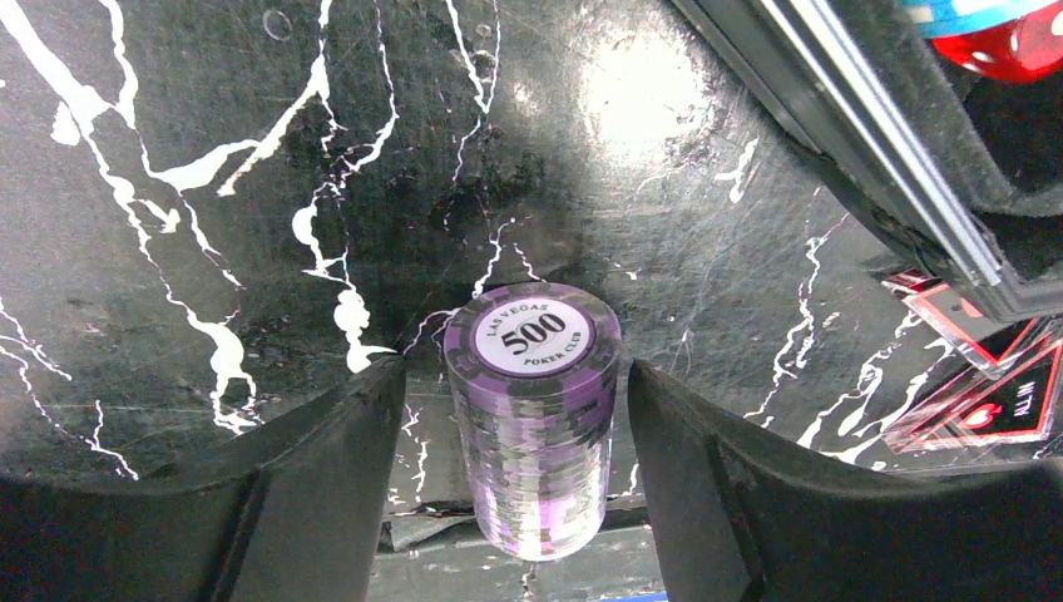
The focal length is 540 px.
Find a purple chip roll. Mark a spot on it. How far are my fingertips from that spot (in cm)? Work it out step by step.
Where the fingertips would meet: at (513, 370), depth ≈ 14.9 cm
Purple chip roll: at (533, 335), depth ≈ 12.4 cm
Forward = object depth - fingertip depth = 12.4 - 14.9 = -2.5 cm
Right of the fingertips ≈ 0.5 cm
Down from the fingertips ≈ -1.1 cm
Distance = √(forward² + right² + down²) = √((-2.5)² + 0.5² + (-1.1)²) = 2.8 cm
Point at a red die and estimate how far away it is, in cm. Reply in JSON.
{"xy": [1013, 50], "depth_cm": 9.4}
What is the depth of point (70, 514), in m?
0.04
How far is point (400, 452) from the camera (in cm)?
17.2
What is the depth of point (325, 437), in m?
0.09
